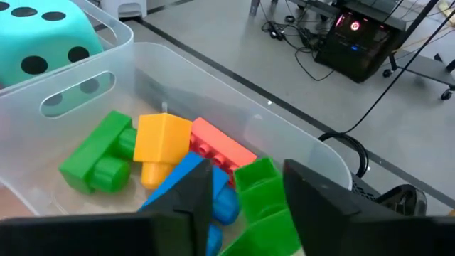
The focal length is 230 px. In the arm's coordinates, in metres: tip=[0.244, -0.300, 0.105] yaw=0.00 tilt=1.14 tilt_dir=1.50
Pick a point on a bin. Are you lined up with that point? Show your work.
Bin: at (222, 102)
Where the gripper would land, going straight down: (222, 238)
Offset right in the image ≈ -0.011 m
Offset up in the image ≈ 0.083 m
Image right, in the arm's axes = (cos(yaw), sin(yaw)) = (cos(0.00), sin(0.00)) = (1.000, 0.000)
Image up, in the arm's axes = (-sin(yaw), cos(yaw)) = (0.000, 1.000)
Move = offset right × image right + offset up × image up = -0.011 × (1.000, 0.000) + 0.083 × (0.000, 1.000) = (-0.011, 0.083) m
Goal = tip + move = (0.244, -0.300) + (-0.011, 0.083) = (0.233, -0.217) m
Length of the move = √((-0.011)² + 0.083²) = 0.084 m
Lined up (within 0.02 m)? 0.084 ≥ 0.02, so no
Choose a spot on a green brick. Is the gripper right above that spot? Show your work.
Green brick: at (266, 205)
Where the gripper would land, going straight down: (222, 238)
Offset right in the image ≈ 0.018 m
Offset up in the image ≈ -0.001 m
Image right, in the arm's axes = (cos(yaw), sin(yaw)) = (cos(0.00), sin(0.00)) = (1.000, 0.000)
Image up, in the arm's axes = (-sin(yaw), cos(yaw)) = (0.000, 1.000)
Move = offset right × image right + offset up × image up = 0.018 × (1.000, 0.000) + (-0.001) × (0.000, 1.000) = (0.018, -0.001) m
Goal = tip + move = (0.244, -0.300) + (0.018, -0.001) = (0.262, -0.301) m
Length of the move = √(0.018² + (-0.001)²) = 0.018 m
Lined up (within 0.02 m)? 0.018 < 0.02, so yes
